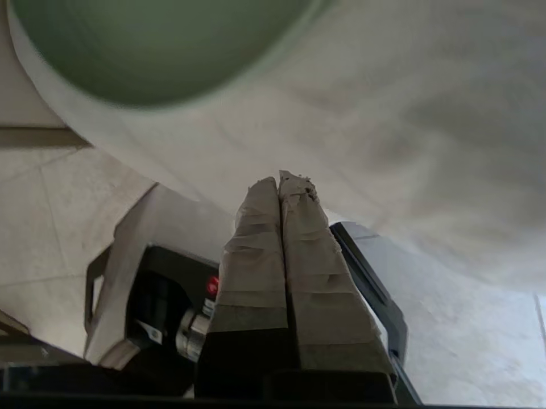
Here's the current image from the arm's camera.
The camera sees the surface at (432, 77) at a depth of 5.4 inches.
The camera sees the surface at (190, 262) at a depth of 20.2 inches.
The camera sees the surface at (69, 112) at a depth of 9.7 inches.
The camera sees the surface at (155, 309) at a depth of 23.7 inches.
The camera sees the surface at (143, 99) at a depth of 6.9 inches.
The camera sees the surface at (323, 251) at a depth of 4.0 inches.
